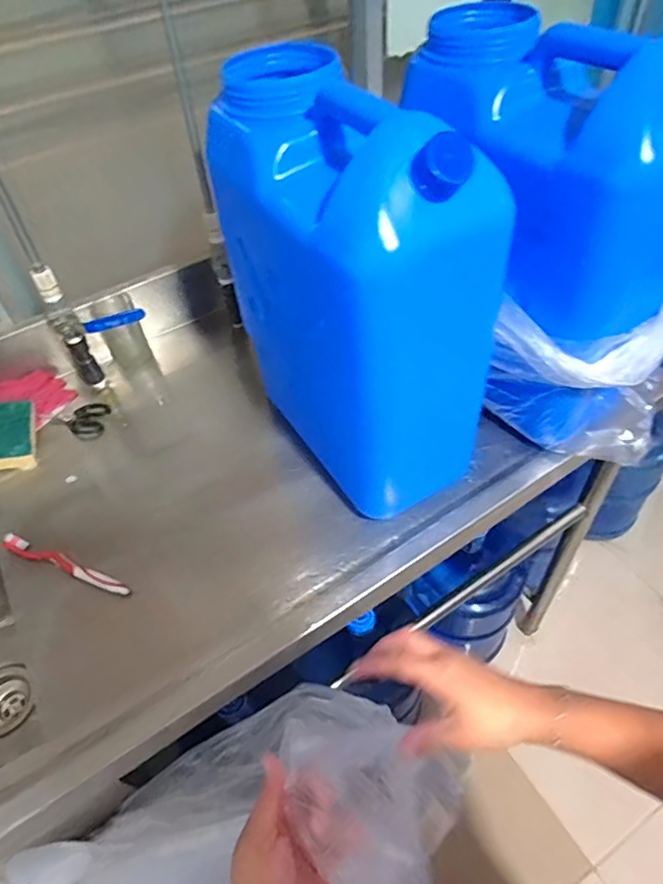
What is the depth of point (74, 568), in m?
0.657
